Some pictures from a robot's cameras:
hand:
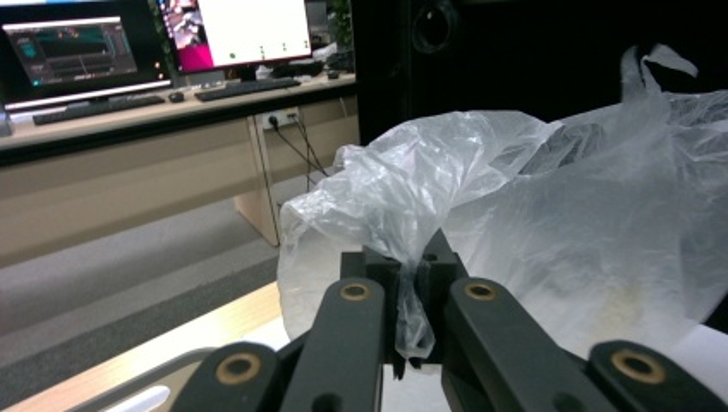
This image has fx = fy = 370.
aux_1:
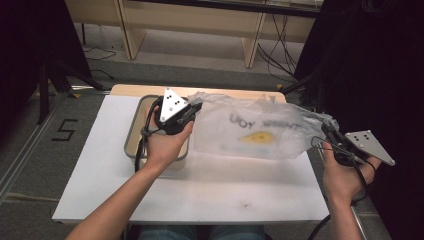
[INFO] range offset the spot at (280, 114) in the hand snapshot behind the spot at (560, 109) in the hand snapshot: 0.6m
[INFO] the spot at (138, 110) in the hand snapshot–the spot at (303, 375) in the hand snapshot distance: 1.7m
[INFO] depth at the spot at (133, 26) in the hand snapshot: 1.5m
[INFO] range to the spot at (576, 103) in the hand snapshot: 1.1m
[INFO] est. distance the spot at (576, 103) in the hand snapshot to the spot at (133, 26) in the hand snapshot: 1.7m
